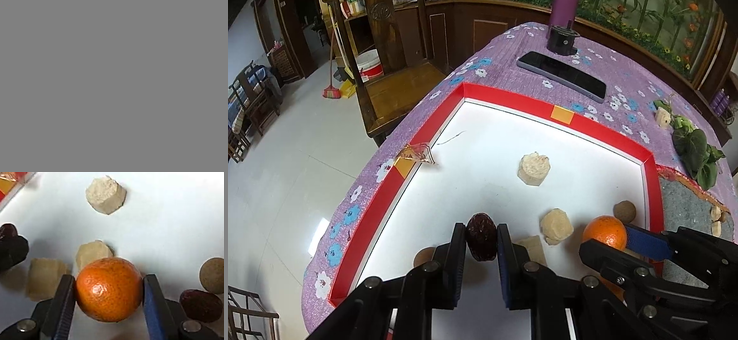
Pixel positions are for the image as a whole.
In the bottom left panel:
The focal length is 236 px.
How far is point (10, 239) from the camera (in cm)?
15.3
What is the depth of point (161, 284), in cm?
15.0
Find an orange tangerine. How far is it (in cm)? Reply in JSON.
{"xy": [109, 295], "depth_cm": 10.4}
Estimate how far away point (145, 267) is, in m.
0.160
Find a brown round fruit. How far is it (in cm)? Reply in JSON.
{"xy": [216, 274], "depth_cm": 12.6}
